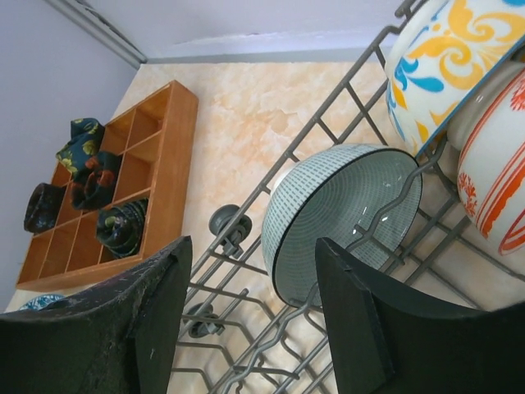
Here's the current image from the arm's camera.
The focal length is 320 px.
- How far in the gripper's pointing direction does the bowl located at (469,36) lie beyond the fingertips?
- Something like 6.7 centimetres.
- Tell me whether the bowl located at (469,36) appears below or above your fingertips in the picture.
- In the picture, the bowl located at (469,36) is above the fingertips.
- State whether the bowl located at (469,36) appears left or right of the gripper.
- From what I can see, right.
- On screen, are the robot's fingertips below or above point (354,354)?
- In the photo, the robot's fingertips are above point (354,354).
